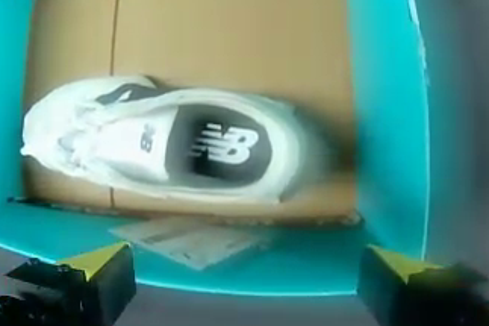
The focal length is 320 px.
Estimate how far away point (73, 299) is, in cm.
6.3
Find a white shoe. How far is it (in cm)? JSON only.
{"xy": [196, 144], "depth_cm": 25.3}
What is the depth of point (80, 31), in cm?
32.6
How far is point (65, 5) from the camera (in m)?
0.329
